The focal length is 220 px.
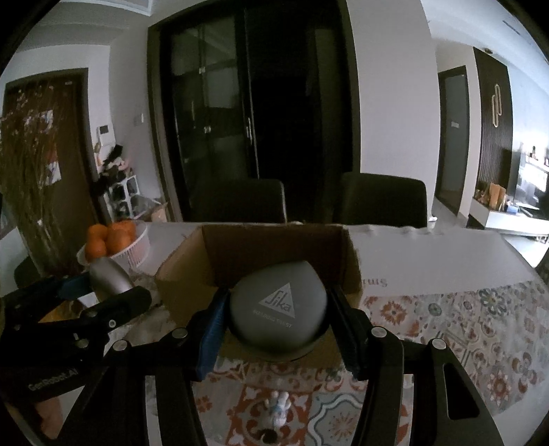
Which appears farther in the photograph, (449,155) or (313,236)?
(449,155)

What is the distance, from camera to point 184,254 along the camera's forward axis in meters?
0.286

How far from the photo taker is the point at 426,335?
24.9 cm

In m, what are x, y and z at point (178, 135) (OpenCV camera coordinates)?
(-0.786, -0.731, 1.536)

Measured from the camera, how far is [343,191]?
0.776m

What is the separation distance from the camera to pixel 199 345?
0.218 feet

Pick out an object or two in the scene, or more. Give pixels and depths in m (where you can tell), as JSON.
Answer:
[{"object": "small figurine", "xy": [278, 410], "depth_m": 0.174}, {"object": "patterned tablecloth", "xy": [466, 327]}, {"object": "Sika logo", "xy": [278, 309], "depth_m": 0.093}]

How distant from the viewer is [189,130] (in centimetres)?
150.9

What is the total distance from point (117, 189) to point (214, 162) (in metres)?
0.933

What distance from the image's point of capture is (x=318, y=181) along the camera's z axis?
156.8 cm

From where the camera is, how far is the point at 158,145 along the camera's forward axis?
4.880ft

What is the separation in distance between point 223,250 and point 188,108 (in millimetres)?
1563

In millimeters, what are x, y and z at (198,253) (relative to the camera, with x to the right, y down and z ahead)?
(-121, 48, 327)

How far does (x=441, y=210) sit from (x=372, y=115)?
212.7 centimetres

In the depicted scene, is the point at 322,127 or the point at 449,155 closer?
the point at 322,127

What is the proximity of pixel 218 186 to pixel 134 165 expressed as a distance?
4.701 feet

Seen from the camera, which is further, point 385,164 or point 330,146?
point 330,146

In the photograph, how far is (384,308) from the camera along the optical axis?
0.322m
